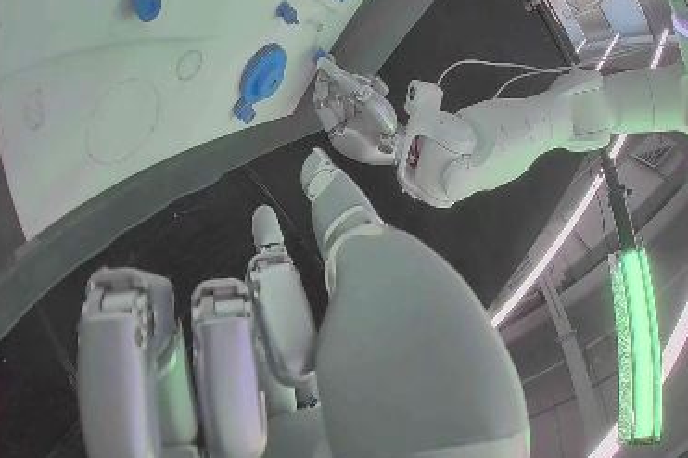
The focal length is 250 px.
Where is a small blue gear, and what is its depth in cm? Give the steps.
Location: (262, 76)
Endpoints: (233, 112), (282, 49)
Size in pixels = √((282 - 233)² + (112 - 49)²) = 80 px
Real size ≈ 7.8 cm
Depth = focal length · real size / size in pixels = 250 · 7.8 / 80 = 24.4 cm
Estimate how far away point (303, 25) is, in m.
0.240
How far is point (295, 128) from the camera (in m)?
0.500
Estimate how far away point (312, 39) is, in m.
0.281
